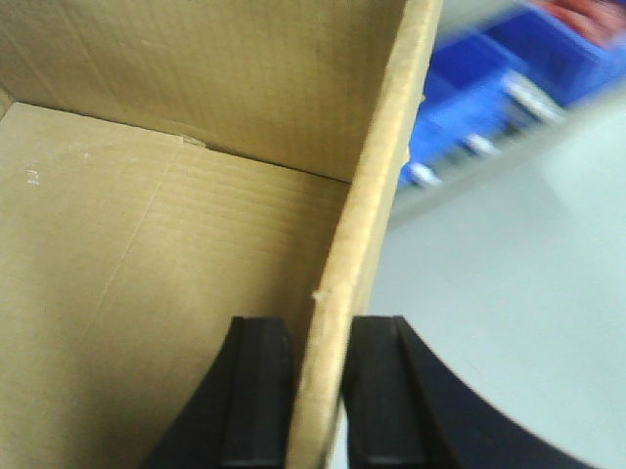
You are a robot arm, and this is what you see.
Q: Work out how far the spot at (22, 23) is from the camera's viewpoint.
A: From where the picture was taken, the spot at (22, 23) is about 27.5 cm away.
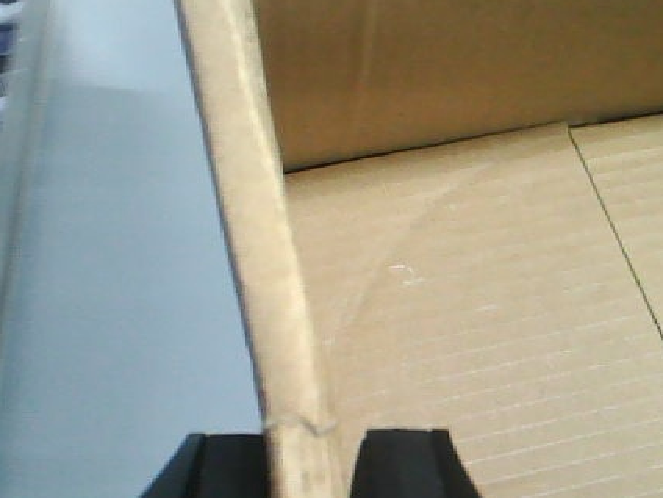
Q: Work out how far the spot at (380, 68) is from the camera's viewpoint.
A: From where the picture was taken, the spot at (380, 68) is about 29.1 cm away.
